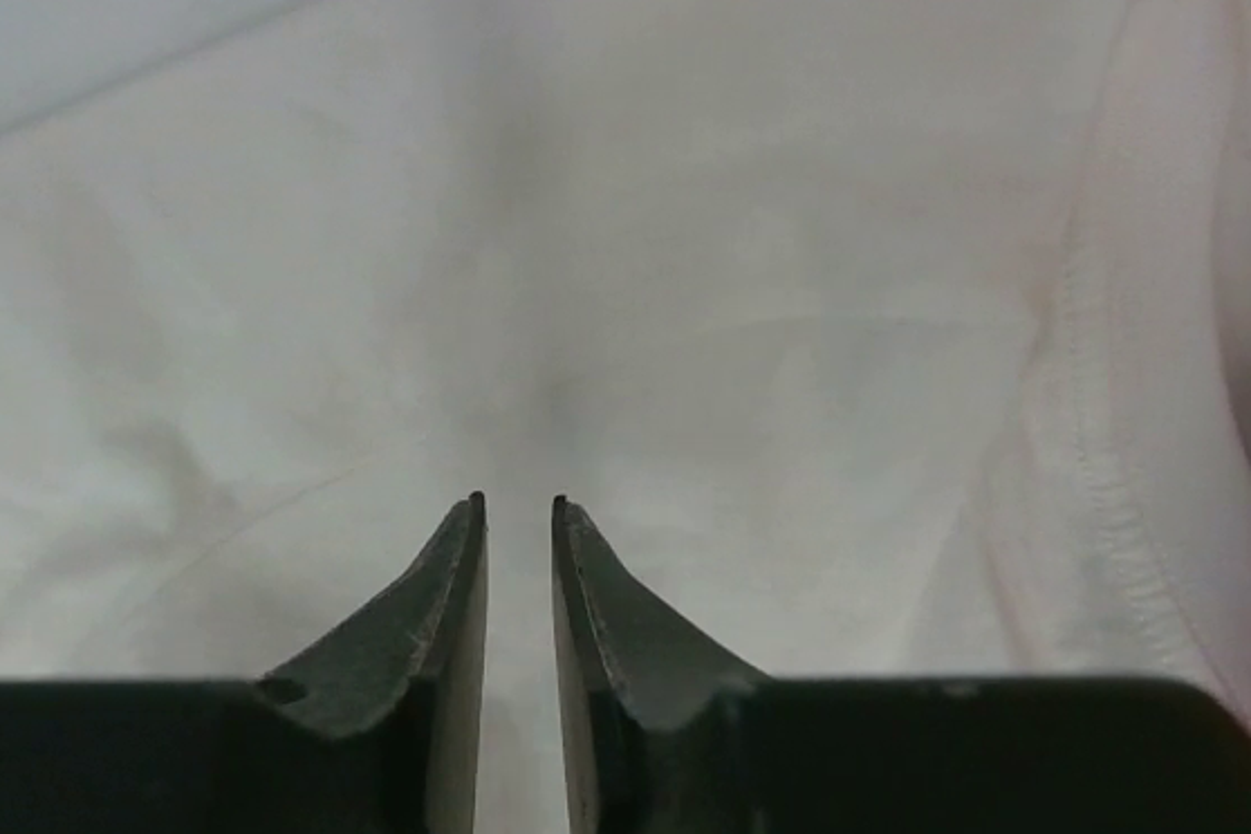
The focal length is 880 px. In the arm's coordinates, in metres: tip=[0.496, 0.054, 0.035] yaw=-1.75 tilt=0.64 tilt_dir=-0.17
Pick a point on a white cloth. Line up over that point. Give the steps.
White cloth: at (765, 207)
Where the gripper would land: (519, 476)
Gap right in the image ≈ 0.045 m
Gap up in the image ≈ 0.052 m
Image right, in the arm's axes = (cos(yaw), sin(yaw)) = (cos(-1.75), sin(-1.75)) = (-0.178, -0.984)
Image up, in the arm's axes = (-sin(yaw), cos(yaw)) = (0.984, -0.178)
Move = gap right * image right + gap up * image up = 0.045 * (-0.178, -0.984) + 0.052 * (0.984, -0.178) = (0.043, -0.054) m
Goal = tip + move = (0.496, 0.054) + (0.043, -0.054) = (0.539, 0.000) m
Distance to move = sqrt(0.043^2 + (-0.054)^2) = 0.069 m
Lined up to begin with (within 0.02 m)? 0.069 >= 0.02, so no
